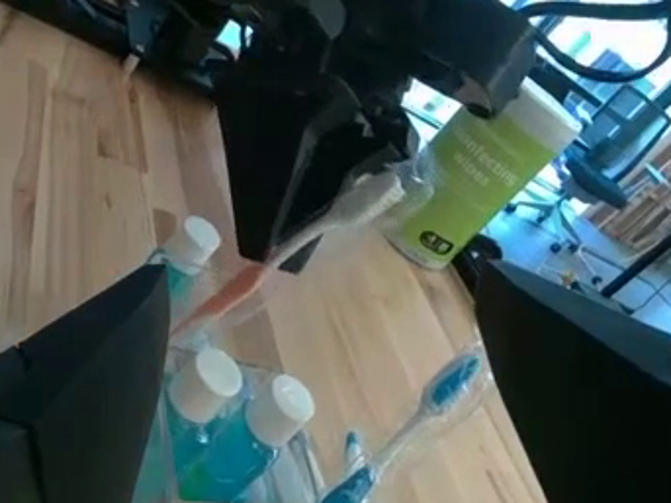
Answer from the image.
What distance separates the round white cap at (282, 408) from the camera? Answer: 0.252 meters.
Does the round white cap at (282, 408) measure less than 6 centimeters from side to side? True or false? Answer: True.
